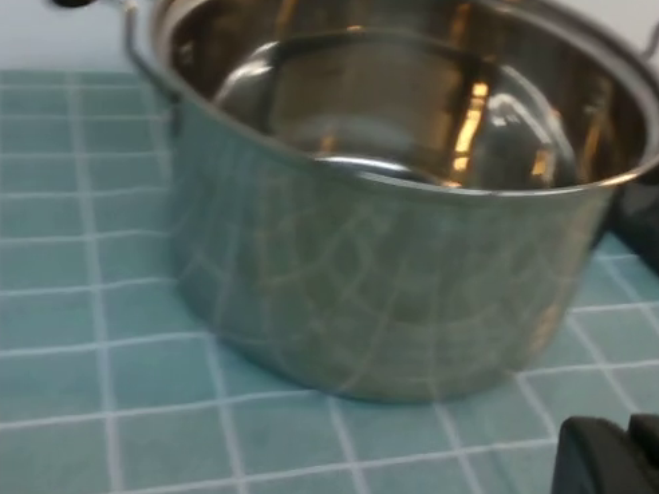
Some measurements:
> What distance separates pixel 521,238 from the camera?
about 316 mm
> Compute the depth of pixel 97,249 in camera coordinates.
about 444 mm
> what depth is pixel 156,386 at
about 372 mm
